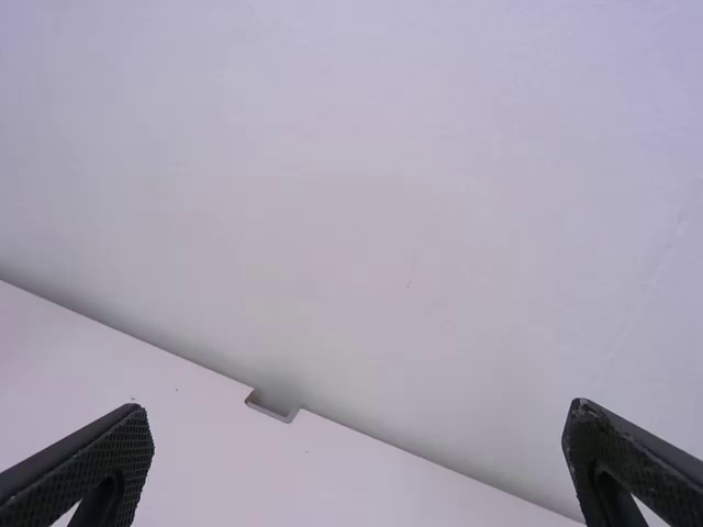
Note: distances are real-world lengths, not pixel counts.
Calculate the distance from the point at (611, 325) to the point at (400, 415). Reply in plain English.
Estimated: 10.0 inches.
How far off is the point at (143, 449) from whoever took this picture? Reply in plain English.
It's roughly 3.7 inches from the lens.
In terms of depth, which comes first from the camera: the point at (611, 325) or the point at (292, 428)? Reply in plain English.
The point at (611, 325) is closer to the camera.
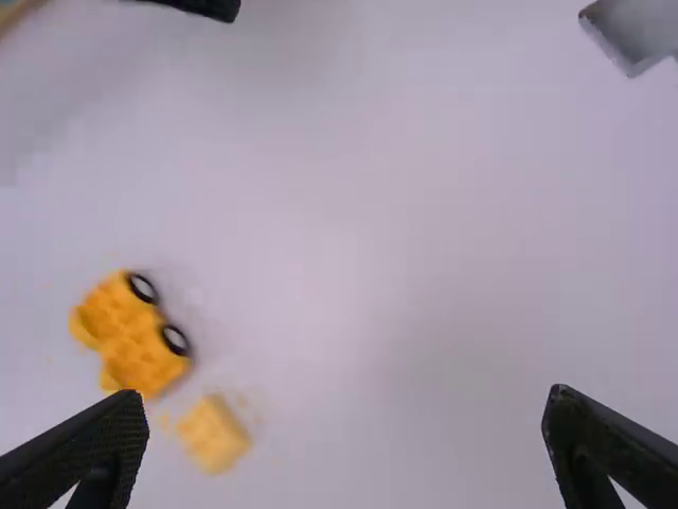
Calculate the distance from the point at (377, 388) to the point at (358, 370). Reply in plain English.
Estimated: 0.7 inches.
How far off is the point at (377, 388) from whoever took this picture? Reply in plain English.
It's roughly 11.5 inches from the lens.
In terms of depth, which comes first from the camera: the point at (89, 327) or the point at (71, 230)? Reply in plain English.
The point at (89, 327) is closer to the camera.
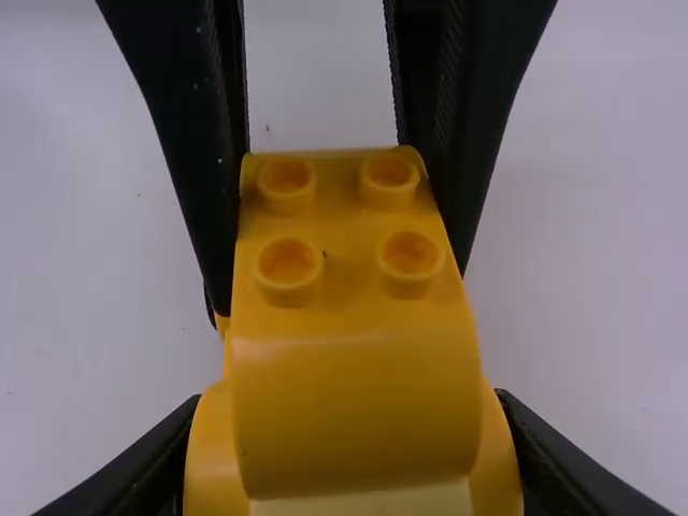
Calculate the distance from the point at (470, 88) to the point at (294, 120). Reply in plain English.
Estimated: 5.2 inches.
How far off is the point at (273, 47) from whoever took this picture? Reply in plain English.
It's roughly 8.6 inches from the lens.
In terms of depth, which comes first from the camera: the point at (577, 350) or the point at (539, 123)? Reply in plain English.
The point at (577, 350) is closer to the camera.
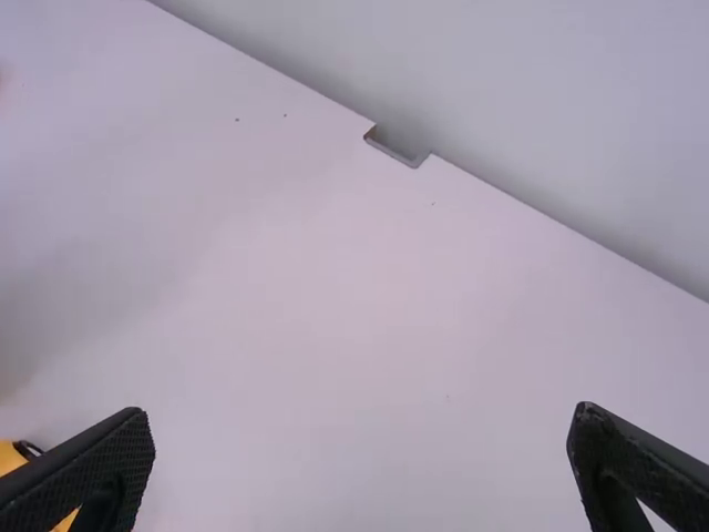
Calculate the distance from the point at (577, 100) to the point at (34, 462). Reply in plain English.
Estimated: 15.3 inches.
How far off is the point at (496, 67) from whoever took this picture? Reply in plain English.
It's roughly 14.2 inches from the lens.
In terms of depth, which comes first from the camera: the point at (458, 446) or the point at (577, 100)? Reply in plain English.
The point at (458, 446) is closer to the camera.
